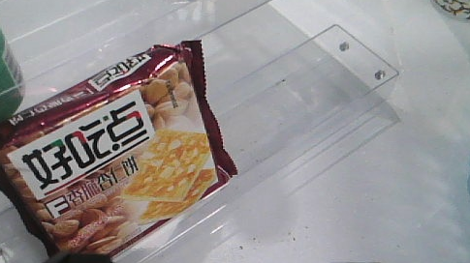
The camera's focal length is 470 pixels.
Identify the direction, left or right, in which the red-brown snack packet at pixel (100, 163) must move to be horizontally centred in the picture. right
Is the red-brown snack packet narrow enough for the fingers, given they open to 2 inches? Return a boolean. false
